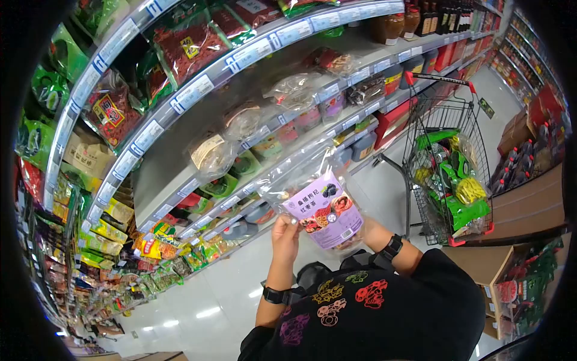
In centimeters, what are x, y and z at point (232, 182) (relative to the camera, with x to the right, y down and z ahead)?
(-25.5, 0.9, 72.0)

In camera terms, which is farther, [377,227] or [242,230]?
[242,230]

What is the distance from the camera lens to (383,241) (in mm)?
375

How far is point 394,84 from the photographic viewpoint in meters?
0.76

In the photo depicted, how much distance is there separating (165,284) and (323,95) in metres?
2.20

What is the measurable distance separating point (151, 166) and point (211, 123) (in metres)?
0.37

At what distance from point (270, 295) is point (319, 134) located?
629 mm

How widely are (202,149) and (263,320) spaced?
0.46 metres

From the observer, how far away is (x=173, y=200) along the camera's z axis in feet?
1.74

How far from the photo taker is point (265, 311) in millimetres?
341

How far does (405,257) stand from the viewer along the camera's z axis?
0.35 meters

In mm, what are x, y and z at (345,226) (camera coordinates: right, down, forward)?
(94, 87, 330)

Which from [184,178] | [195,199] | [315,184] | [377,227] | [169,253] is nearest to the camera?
[315,184]

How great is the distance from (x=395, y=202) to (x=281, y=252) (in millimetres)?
1309

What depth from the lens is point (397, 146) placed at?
1367 millimetres

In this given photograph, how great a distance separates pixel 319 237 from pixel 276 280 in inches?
5.27

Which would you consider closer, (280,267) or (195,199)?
(280,267)

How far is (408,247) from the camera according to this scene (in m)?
0.36

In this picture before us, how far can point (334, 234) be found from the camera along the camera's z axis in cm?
33.6

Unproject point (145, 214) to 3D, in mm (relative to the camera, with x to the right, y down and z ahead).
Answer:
(-577, 133, 533)

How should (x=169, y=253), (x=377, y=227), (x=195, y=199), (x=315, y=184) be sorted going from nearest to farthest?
(x=315, y=184)
(x=377, y=227)
(x=195, y=199)
(x=169, y=253)

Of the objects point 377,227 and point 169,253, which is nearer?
point 377,227

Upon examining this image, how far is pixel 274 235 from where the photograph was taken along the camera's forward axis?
361mm
